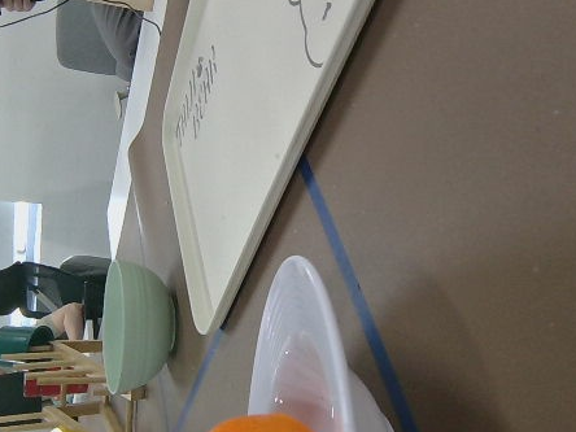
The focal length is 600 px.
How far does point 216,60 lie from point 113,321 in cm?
32.6

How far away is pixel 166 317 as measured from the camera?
584 mm

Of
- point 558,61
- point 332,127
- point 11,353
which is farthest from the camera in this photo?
point 11,353

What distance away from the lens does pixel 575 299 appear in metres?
0.17

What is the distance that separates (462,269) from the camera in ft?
0.71

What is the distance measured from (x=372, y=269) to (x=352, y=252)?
0.067 feet

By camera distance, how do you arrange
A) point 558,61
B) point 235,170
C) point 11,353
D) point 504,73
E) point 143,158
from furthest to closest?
point 11,353
point 143,158
point 235,170
point 504,73
point 558,61

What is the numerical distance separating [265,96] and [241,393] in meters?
0.21

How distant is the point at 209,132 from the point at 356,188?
0.25 metres

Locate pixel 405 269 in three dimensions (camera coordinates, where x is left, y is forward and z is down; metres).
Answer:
(-0.049, 0.249, 0.022)

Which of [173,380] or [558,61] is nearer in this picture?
[558,61]

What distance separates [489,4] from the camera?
210 mm

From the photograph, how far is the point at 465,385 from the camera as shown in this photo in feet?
0.70

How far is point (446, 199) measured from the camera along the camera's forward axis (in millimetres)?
226

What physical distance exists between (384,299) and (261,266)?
147 millimetres

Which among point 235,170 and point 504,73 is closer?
point 504,73

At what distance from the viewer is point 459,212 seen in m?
0.22

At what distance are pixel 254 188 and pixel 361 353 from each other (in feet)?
0.54

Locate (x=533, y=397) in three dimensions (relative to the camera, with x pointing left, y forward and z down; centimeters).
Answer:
(-7.7, 18.4, 5.7)

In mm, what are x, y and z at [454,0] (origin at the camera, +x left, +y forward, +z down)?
(-63, 227, -82)

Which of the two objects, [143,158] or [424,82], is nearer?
[424,82]

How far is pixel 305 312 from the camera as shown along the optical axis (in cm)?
25.1

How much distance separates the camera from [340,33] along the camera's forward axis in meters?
0.28
